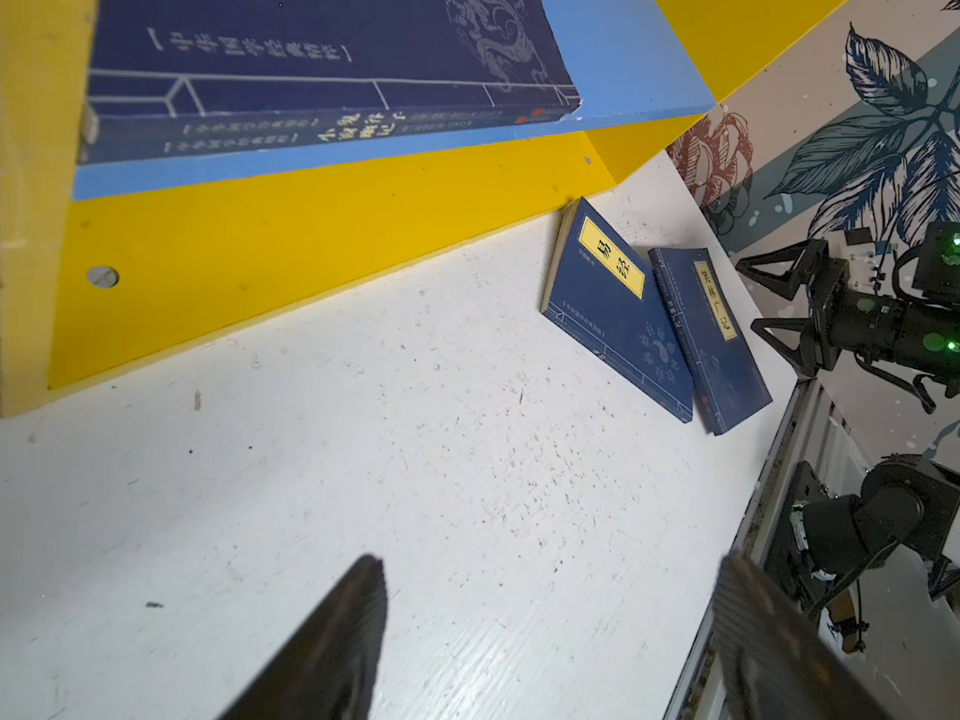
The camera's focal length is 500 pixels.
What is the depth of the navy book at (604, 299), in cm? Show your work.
Actual size: about 19.4 cm
Edge pixels: (554, 246), (692, 390)
Size in pixels = sqrt((692 - 554)^2 + (390 - 246)^2) = 199 px
Distance from the camera = focal length * actual size / size in pixels = 500 * 19.4 / 199 = 48.7 cm
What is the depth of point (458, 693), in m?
0.242
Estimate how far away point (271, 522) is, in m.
0.221
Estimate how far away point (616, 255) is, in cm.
48.6
